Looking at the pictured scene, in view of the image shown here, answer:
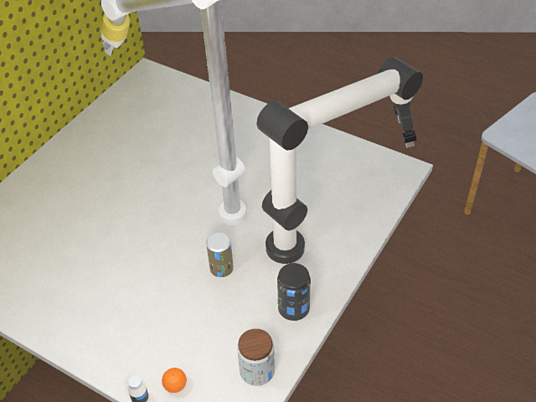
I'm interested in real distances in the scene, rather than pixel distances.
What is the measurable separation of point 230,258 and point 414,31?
267.7 cm

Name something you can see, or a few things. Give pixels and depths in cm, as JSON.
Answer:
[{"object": "bottle", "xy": [137, 389], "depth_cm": 172.4}]

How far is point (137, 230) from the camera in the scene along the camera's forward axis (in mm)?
2153

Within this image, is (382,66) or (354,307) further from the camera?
(354,307)

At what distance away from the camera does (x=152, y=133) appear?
243.6 centimetres

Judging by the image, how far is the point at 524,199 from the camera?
3.342 m

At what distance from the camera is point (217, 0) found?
162.9 centimetres

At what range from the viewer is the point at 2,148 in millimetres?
2255

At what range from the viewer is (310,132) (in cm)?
241.8

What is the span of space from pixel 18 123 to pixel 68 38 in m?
0.311

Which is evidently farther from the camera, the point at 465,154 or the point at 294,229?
the point at 465,154

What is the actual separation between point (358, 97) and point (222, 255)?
0.543m

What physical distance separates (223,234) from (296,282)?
0.877ft

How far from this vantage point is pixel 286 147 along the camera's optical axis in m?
1.724

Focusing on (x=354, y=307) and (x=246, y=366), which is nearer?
(x=246, y=366)

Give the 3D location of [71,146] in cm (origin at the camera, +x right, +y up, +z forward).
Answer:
(-64.0, 17.9, 240.5)

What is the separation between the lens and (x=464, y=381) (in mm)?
2740

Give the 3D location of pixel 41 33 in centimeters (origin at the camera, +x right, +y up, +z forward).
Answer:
(-68.1, 50.2, 221.7)
